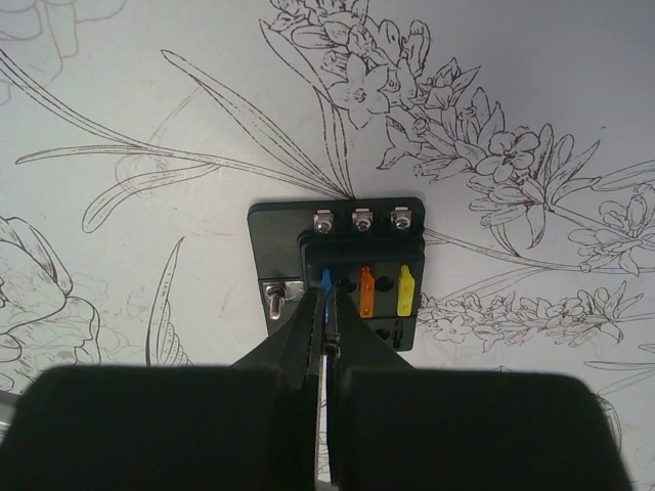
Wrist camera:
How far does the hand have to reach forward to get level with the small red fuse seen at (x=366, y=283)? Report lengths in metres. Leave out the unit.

0.011

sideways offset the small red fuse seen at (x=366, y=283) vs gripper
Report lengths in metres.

0.020 right

